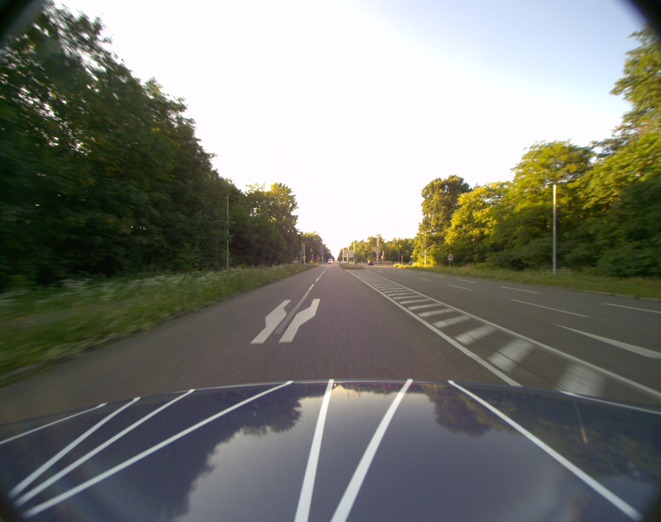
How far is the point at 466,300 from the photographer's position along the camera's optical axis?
9914 mm

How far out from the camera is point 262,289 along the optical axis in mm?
14384

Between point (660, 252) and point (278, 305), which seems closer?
point (278, 305)

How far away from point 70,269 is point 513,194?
36.8m

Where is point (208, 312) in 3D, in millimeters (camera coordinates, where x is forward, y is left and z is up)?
(8183, 4355, -1715)

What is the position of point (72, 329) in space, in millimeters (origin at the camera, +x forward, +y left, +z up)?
(4450, 4964, -1263)

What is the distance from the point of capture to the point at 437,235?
52.4 m

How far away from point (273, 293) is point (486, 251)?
45056 millimetres

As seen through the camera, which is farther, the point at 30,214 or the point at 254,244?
the point at 254,244

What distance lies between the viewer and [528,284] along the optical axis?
1735 centimetres

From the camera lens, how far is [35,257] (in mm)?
8425

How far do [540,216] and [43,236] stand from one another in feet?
120

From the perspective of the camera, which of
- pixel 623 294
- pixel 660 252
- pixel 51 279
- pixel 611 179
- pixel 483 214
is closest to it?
pixel 51 279

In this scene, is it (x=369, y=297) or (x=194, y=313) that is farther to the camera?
(x=369, y=297)

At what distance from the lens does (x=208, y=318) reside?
283 inches

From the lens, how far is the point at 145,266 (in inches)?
570

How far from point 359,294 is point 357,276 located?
1087 centimetres

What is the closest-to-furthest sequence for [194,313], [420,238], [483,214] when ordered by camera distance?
1. [194,313]
2. [483,214]
3. [420,238]

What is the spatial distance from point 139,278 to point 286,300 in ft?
29.3

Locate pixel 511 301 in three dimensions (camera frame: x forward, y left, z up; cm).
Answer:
(959, -741, -158)

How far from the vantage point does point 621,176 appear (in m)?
17.6

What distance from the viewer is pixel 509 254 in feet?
90.1

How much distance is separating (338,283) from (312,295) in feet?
17.0
